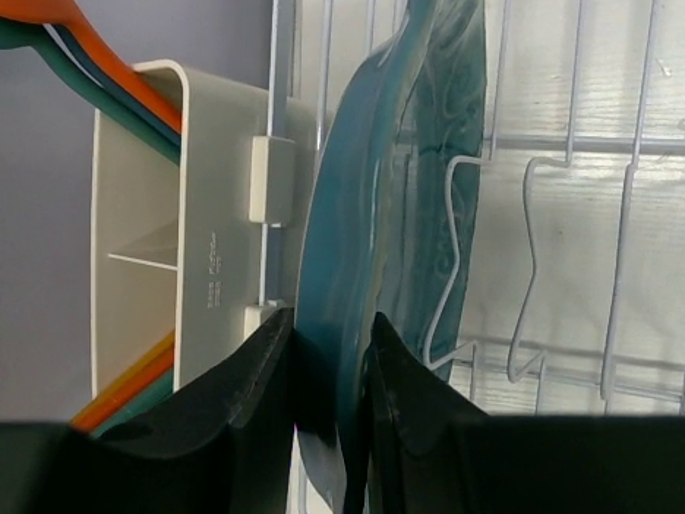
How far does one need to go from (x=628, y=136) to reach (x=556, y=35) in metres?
0.06

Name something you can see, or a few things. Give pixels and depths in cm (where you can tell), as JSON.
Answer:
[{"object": "rack tines", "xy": [622, 147], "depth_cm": 26.5}, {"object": "white caddy", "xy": [176, 235]}, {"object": "teal plate", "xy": [406, 147]}]

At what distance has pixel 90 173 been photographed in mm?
217

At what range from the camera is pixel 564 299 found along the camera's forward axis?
280mm

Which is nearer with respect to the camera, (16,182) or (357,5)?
(16,182)

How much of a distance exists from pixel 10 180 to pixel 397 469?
0.577ft

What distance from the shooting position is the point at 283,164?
0.678 feet

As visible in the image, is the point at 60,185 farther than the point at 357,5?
No

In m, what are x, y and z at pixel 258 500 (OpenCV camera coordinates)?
(-0.014, 0.041, 0.097)

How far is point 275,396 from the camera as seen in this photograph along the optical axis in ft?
0.36

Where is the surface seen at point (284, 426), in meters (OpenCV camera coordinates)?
(-0.012, 0.036, 0.123)

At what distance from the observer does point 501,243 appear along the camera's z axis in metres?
0.29

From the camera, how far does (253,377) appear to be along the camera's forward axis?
0.10 meters

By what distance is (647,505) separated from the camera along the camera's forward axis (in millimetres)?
30

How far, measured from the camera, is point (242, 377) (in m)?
0.10

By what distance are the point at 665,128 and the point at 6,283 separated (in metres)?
0.28

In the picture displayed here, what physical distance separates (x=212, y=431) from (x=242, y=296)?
132 millimetres

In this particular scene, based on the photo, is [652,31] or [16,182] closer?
[16,182]
